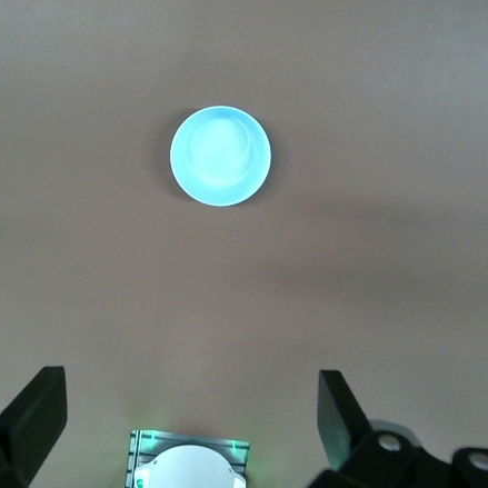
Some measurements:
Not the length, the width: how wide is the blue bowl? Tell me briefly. Width-wise, the blue bowl comes in at 12.1 cm.
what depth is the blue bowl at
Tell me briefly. The range from the camera to the blue bowl is 55.4 cm.
